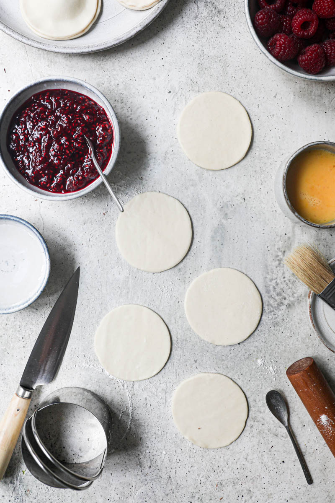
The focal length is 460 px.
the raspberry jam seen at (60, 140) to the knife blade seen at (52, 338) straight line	19 centimetres.
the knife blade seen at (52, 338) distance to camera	44 centimetres.
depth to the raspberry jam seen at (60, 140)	41 centimetres.
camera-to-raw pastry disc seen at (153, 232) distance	45 centimetres.
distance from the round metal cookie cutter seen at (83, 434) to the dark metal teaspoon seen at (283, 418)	20 centimetres.
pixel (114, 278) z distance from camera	46 centimetres.
